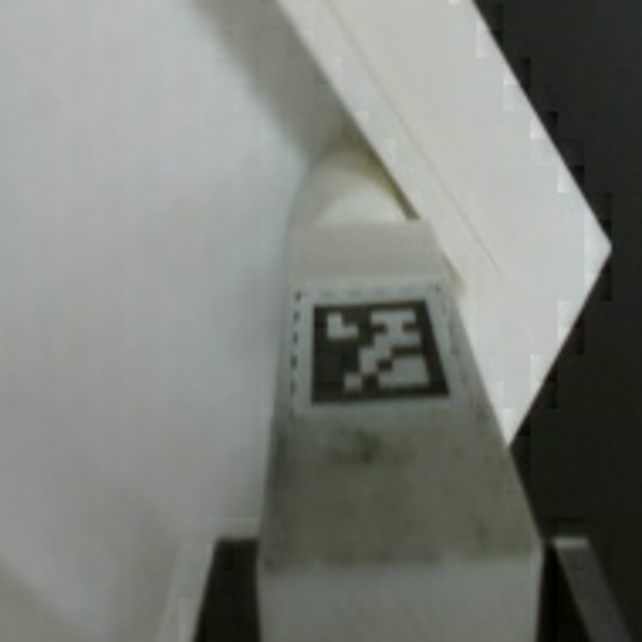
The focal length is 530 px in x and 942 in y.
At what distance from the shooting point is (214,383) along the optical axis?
0.157m

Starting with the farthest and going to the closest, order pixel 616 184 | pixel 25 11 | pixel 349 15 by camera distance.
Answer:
pixel 616 184
pixel 25 11
pixel 349 15

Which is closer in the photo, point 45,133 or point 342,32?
point 342,32

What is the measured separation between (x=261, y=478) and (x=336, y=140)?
62mm

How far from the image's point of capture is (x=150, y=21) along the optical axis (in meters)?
0.135

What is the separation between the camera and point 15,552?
163 millimetres

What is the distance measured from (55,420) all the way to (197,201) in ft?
0.179

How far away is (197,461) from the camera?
16.2 centimetres

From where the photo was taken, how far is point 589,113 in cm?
15.0

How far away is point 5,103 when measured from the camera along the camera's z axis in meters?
0.137

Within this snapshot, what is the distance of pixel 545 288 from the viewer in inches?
5.07

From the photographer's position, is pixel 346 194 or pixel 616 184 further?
pixel 616 184

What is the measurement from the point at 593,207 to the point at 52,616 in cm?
17.8

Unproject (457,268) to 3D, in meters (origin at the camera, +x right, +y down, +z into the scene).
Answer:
(0.033, -0.007, 0.126)

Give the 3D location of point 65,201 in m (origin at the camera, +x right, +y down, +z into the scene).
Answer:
(-0.067, -0.018, 0.143)

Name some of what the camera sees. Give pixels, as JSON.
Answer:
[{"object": "leg", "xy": [386, 363]}]

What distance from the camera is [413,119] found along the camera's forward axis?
11.8 cm

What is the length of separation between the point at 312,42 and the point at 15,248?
8.8 cm
